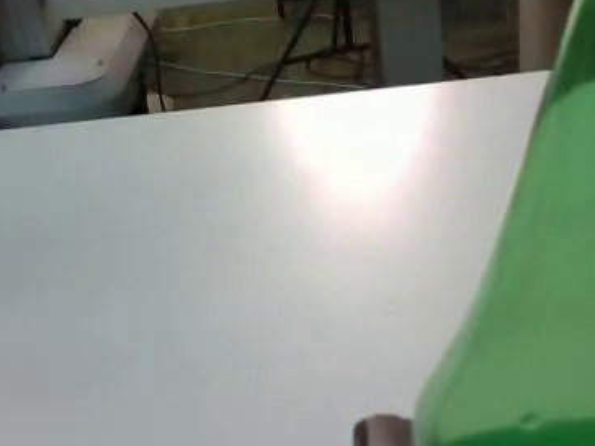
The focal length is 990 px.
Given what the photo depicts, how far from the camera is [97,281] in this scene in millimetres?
443

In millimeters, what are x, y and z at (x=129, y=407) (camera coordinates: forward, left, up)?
(361, 61, -67)

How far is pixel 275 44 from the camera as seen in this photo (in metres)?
2.960

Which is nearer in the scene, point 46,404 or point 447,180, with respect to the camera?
point 46,404

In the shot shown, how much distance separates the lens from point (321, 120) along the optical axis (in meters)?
0.571

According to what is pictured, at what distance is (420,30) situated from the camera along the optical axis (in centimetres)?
94.2

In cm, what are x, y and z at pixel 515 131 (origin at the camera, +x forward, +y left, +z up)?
(52.3, -11.3, 4.8)

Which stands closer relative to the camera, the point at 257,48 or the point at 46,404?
the point at 46,404

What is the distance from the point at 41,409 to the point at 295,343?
98 mm

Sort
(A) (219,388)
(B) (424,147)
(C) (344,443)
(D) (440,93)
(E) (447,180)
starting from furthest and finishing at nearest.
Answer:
(D) (440,93), (B) (424,147), (E) (447,180), (A) (219,388), (C) (344,443)

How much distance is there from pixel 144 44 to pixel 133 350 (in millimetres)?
1284

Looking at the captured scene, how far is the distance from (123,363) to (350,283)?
0.323 ft

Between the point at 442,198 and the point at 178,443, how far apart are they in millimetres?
188

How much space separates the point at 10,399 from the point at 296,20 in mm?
2803

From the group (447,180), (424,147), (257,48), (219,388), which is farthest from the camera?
(257,48)

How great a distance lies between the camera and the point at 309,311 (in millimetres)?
400

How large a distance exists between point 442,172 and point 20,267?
20.8 cm

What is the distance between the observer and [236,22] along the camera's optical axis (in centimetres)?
320.6

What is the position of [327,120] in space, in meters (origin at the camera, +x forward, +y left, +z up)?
(0.569, -0.017, 0.059)

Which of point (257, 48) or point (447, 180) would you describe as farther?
point (257, 48)

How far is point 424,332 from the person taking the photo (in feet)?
1.239

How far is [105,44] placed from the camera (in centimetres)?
152.9

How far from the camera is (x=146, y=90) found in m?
1.588
